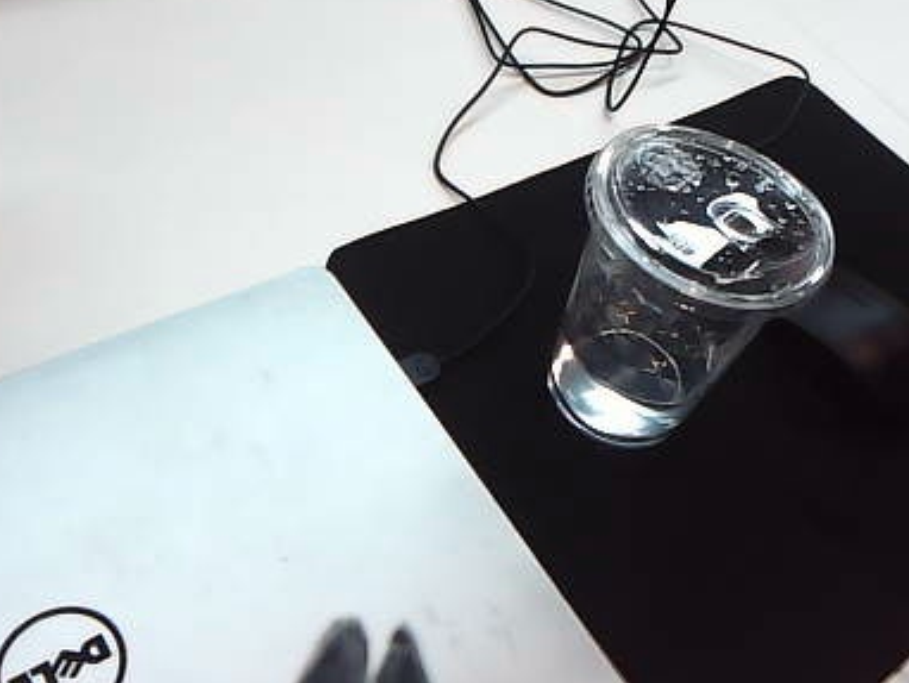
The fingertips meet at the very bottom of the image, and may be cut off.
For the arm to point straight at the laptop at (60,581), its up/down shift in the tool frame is 0.20 metres down.
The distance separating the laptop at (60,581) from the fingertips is 0.32 metres.
